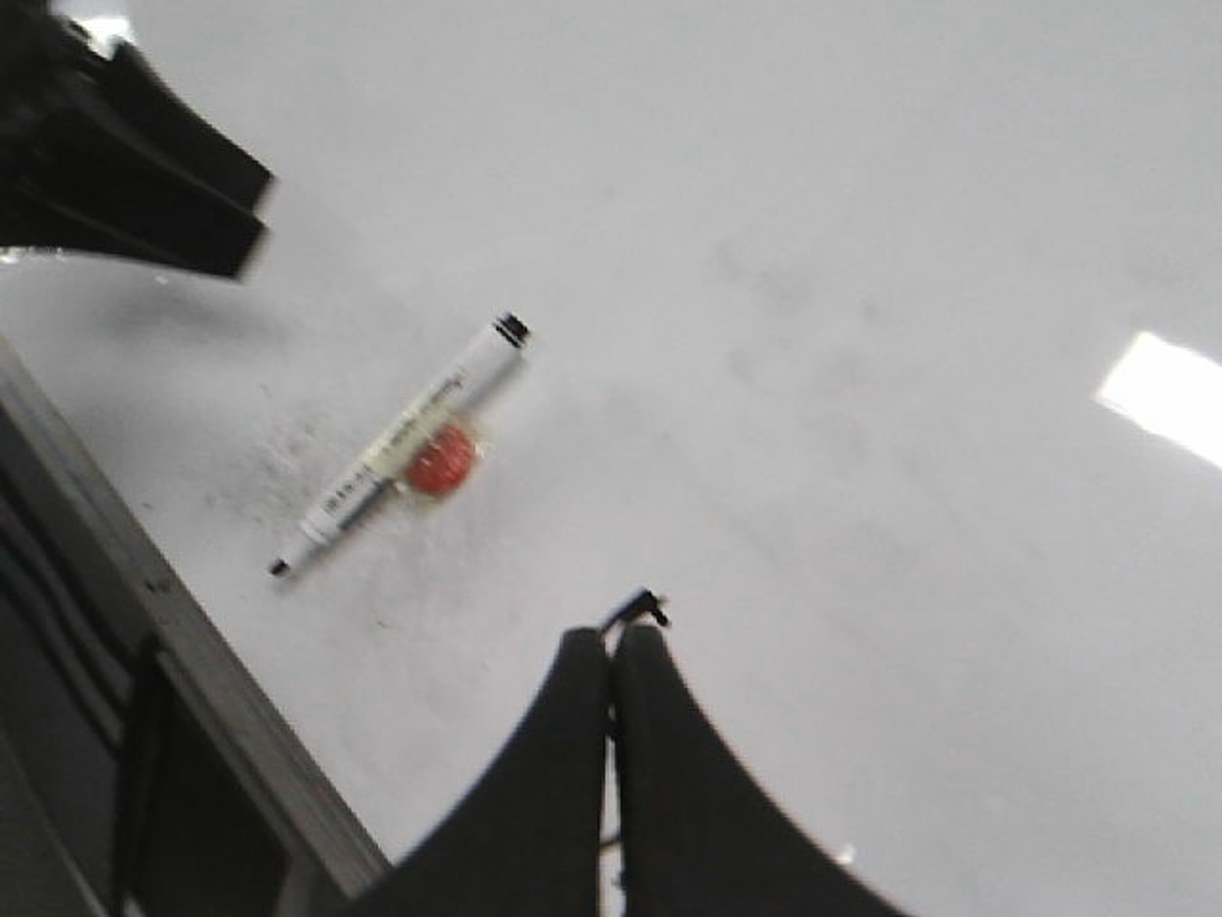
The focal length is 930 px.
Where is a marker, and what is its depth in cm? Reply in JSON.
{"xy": [493, 352], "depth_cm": 39.8}
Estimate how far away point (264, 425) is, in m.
0.427
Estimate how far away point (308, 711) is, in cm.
36.5
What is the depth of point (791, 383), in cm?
34.8
